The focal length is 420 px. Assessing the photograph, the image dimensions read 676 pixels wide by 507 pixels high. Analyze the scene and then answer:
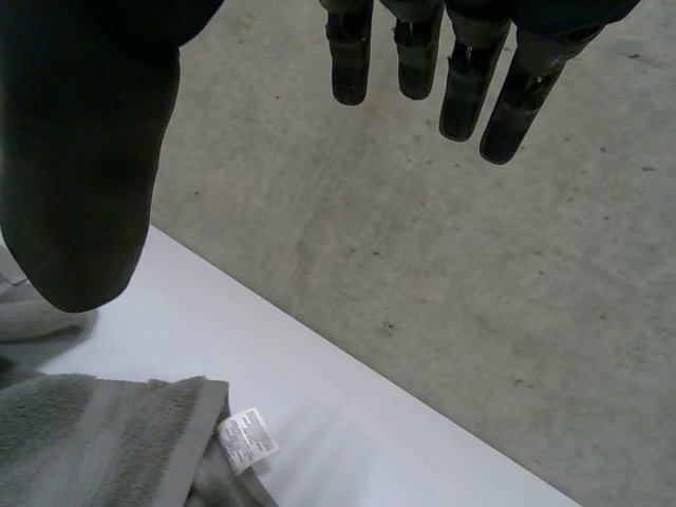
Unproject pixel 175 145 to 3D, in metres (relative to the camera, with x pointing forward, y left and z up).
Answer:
(0.772, 0.295, 0.195)

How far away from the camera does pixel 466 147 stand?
2.001 ft

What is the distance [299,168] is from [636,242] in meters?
0.499

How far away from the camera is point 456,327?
2.070ft

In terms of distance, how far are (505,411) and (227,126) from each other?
0.649 m

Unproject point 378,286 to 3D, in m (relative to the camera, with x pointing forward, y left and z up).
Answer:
(0.667, -0.071, -0.059)

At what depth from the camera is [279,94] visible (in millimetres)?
699

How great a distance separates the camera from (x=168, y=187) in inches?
30.88

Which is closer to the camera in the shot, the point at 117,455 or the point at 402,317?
the point at 117,455

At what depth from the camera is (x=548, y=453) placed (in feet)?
1.968

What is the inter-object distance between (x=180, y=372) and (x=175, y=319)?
0.106m

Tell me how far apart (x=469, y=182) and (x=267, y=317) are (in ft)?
1.233

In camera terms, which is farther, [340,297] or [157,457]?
[340,297]

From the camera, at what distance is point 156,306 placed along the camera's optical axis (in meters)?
0.555

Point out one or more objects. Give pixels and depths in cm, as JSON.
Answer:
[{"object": "towel", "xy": [95, 444], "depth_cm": 27.9}]

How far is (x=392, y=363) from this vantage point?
0.667 m

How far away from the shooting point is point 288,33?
686 mm

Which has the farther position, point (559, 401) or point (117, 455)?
point (559, 401)
